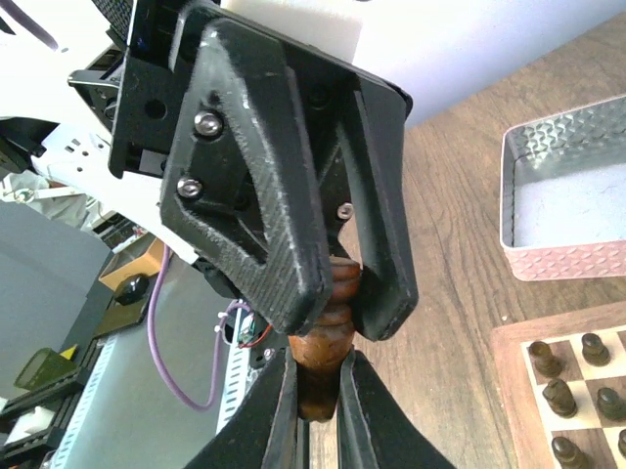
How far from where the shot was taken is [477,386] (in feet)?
1.061

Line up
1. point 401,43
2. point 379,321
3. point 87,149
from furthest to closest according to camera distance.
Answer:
point 401,43, point 87,149, point 379,321

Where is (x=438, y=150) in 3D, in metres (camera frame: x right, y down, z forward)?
(0.185, -0.121, 0.552)

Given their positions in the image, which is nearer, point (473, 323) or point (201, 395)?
point (473, 323)

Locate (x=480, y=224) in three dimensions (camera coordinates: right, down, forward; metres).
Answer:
(0.191, -0.012, 0.429)

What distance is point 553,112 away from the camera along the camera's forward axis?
1.536 ft

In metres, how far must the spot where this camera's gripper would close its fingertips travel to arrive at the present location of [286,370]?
0.021

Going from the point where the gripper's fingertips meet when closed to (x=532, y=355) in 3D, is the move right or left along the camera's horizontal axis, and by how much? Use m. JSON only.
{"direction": "right", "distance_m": 0.154}

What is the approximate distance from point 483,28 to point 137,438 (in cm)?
80.3

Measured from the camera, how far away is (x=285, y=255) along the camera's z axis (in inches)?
2.89

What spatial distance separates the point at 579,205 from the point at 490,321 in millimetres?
148

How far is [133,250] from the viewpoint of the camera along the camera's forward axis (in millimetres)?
878

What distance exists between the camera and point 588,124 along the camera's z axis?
15.44 inches

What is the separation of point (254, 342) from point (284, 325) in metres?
0.448

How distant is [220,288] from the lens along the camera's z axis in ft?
1.558

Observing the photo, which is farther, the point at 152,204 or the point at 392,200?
the point at 152,204

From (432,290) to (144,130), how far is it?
0.353 metres

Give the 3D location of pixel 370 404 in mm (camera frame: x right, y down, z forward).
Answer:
(10, 28, 63)

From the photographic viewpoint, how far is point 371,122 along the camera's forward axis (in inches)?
4.09

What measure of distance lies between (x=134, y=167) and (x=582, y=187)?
419 millimetres

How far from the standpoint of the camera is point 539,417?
264mm

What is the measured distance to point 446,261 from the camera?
0.423 meters

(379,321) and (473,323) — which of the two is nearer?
(379,321)

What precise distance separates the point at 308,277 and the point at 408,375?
0.336m

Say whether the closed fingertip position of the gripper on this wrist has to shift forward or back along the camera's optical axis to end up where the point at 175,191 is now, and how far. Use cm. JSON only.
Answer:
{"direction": "forward", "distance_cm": 2.0}

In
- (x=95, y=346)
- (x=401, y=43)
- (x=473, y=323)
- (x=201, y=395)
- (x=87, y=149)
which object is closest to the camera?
(x=473, y=323)

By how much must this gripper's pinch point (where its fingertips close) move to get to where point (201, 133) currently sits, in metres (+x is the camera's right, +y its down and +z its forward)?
(-0.031, -0.062, 0.009)
